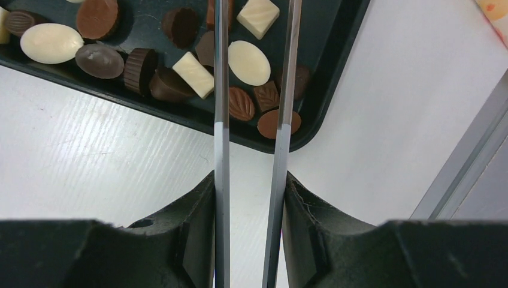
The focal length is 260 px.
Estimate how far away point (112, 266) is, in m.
0.040
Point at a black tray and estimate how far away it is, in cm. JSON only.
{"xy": [332, 17], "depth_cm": 21.8}
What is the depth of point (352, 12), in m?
0.202
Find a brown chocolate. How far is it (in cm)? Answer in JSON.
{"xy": [97, 15], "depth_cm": 18.8}
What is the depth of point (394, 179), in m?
0.252
